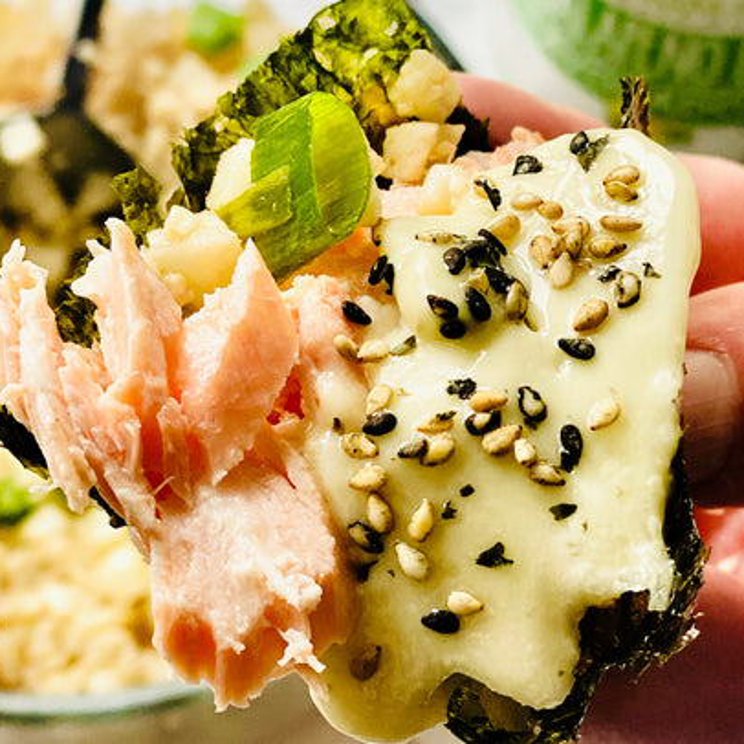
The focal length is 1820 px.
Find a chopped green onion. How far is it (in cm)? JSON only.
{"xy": [303, 182], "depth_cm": 19.8}
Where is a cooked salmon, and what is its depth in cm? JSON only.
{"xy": [191, 451], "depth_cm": 18.8}
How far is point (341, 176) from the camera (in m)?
0.199
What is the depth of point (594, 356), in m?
0.194
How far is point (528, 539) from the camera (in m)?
0.192
